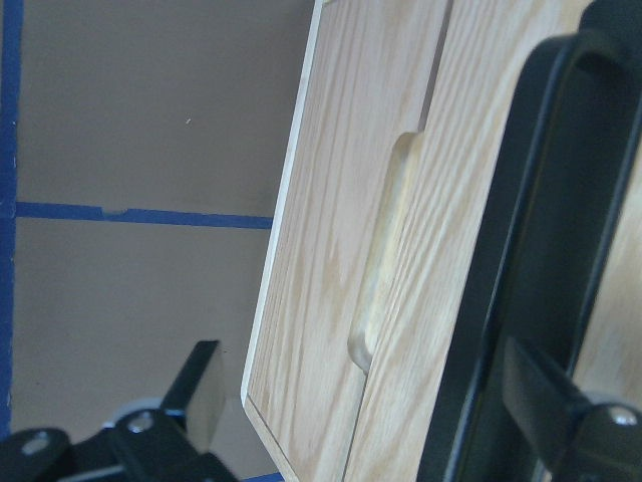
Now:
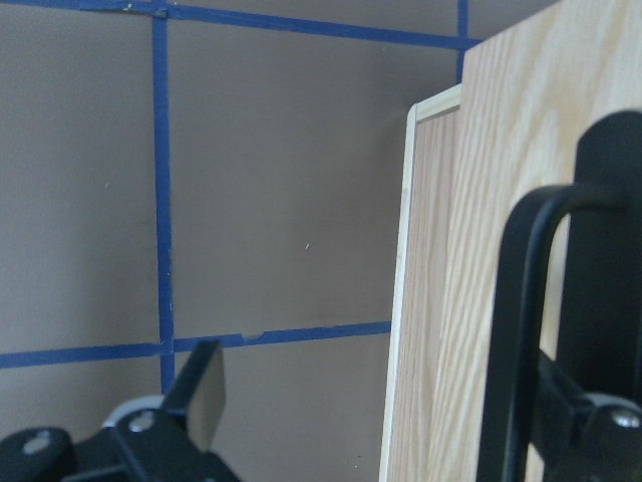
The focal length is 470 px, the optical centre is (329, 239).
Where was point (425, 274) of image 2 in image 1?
[311, 166]
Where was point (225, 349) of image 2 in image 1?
[80, 222]
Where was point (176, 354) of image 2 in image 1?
[17, 219]
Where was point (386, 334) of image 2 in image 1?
[265, 230]
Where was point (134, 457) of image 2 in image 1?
on the gripper
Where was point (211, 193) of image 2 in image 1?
[75, 35]
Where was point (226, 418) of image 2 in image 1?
[76, 298]
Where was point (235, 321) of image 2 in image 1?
[95, 192]
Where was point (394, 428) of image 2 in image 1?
[262, 323]
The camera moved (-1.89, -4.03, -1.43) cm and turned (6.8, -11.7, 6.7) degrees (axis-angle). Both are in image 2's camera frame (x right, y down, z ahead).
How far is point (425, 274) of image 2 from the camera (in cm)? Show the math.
In image 1: (311, 166)
Lens distortion: small
Without the rotation = (311, 166) rotated by (-6.8, 11.7, -6.7) degrees = (402, 219)
Shift in y = 219 - 274 = -55 px
Pixels from centre = 219 - 239 = -20 px
Depth = (focal length * move down - pixels from centre * move ahead) / shift = (470 * (-4.03) - (-20) * (-1.43)) / (-55) = (-1894.1 - 28.6) / (-55) = -1922.7 / (-55) = 35.0 cm
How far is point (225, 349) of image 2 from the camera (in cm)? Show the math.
In image 1: (80, 222)
Lens distortion: small
Without the rotation = (80, 222) rotated by (-6.8, 11.7, -6.7) degrees = (194, 299)
Shift in y = 299 - 349 = -50 px
Pixels from centre = 299 - 239 = 60 px
Depth = (focal length * move down - pixels from centre * move ahead) / shift = (470 * (-4.03) - 60 * (-1.43)) / (-50) = (-1894.1 - (-85.8)) / (-50) = -1808.3 / (-50) = 36.2 cm
